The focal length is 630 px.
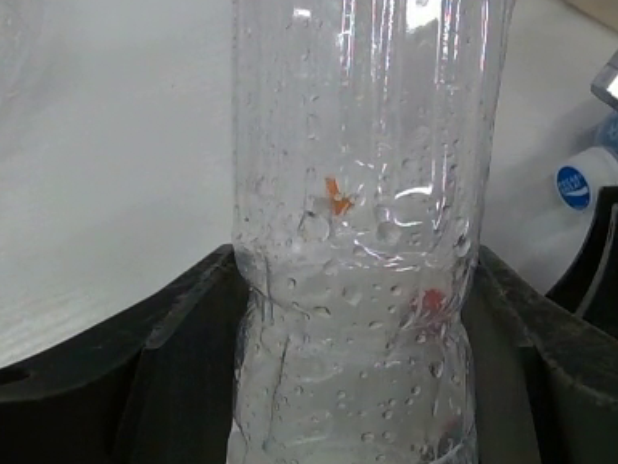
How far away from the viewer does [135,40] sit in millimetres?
313

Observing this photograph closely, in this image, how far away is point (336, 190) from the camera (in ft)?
0.372

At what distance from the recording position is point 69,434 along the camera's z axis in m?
0.070

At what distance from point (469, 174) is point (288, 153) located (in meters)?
0.034

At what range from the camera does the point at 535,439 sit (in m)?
0.078

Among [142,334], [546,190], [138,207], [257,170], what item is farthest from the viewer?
[546,190]

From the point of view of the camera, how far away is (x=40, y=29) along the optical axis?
30.4 centimetres

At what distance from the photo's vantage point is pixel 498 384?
104 millimetres

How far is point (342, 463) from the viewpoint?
0.124 m

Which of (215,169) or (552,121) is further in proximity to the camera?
(552,121)

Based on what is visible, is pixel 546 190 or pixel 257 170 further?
pixel 546 190

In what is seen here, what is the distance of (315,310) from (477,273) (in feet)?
0.111

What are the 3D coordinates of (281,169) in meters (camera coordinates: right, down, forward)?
(-0.005, -0.012, 0.115)

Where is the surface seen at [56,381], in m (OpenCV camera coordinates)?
(-0.029, 0.017, 0.079)

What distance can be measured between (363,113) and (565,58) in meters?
0.310

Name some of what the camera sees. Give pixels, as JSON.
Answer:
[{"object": "clear bottle", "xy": [363, 166]}]

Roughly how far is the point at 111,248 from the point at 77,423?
22.7 centimetres

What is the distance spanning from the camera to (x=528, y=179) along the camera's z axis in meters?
0.343
